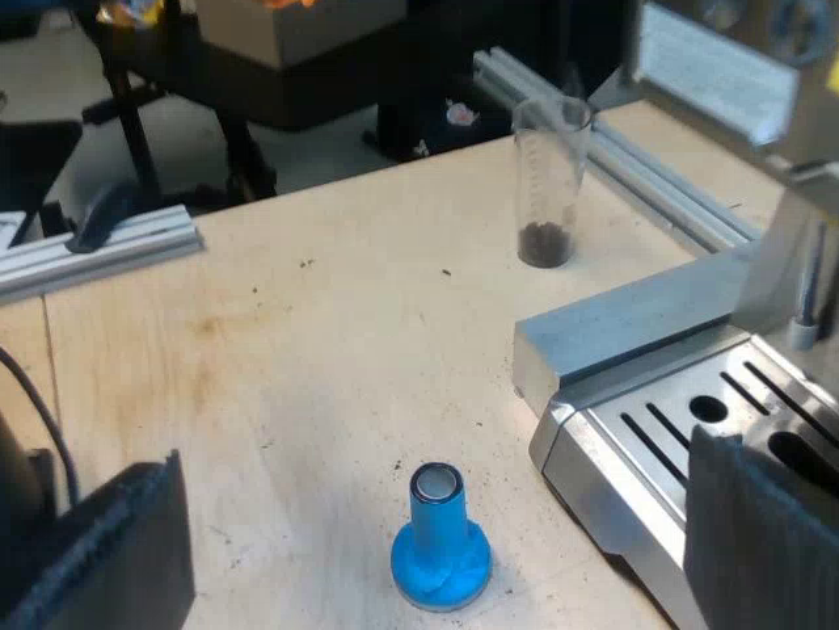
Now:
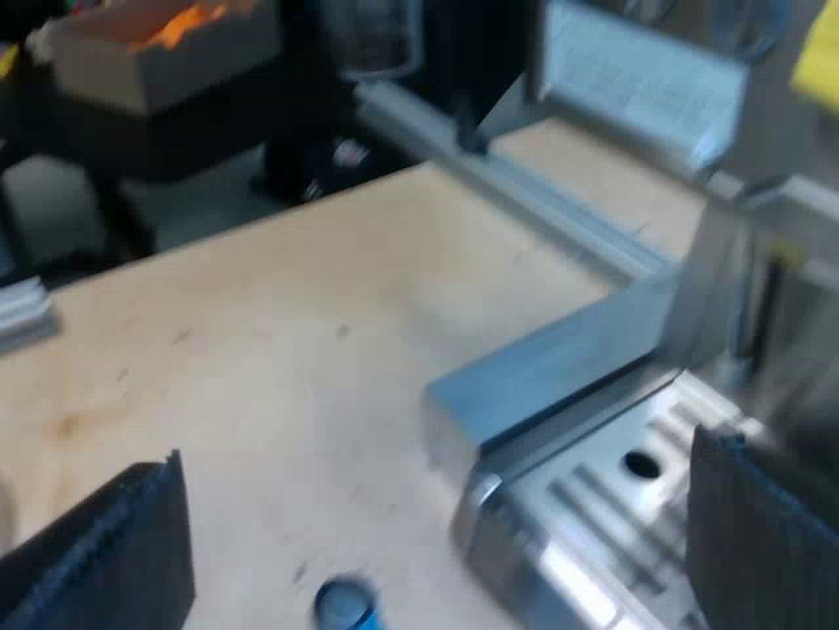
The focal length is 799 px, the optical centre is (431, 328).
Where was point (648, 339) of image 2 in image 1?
[727, 302]
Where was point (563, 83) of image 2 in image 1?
[653, 71]
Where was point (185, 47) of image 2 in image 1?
[320, 7]
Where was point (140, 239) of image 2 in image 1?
[263, 180]
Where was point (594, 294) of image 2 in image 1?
[680, 260]
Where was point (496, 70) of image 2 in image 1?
[611, 40]
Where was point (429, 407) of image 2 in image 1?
[518, 342]
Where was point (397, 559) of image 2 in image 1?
[480, 466]
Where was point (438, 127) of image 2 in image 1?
[547, 98]
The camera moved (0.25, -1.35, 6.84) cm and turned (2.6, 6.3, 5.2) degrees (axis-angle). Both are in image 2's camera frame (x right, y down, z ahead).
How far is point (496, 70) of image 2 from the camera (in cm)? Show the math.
Same point in image 1: (611, 40)
Lens distortion: small
Without the rotation = (611, 40) rotated by (-2.6, -6.3, -5.2) degrees = (494, 74)
Shift in y = 74 - 70 = 4 px, too small to triangulate
Depth by eye: about 132.9 cm
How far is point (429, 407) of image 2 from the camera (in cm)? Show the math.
Same point in image 1: (518, 342)
Lens distortion: small
Without the rotation = (518, 342) rotated by (-2.6, -6.3, -5.2) degrees = (433, 374)
Shift in y = 374 - 407 = -33 px
Pixels from centre = 374 - 328 = 46 px
Depth = (focal length * move down - pixels from centre * move ahead) / shift = (799 * (-1.35) - 46 * 6.84) / (-33) = (-1078.65 - 314.64) / (-33) = -1393.29 / (-33) = 42.2 cm
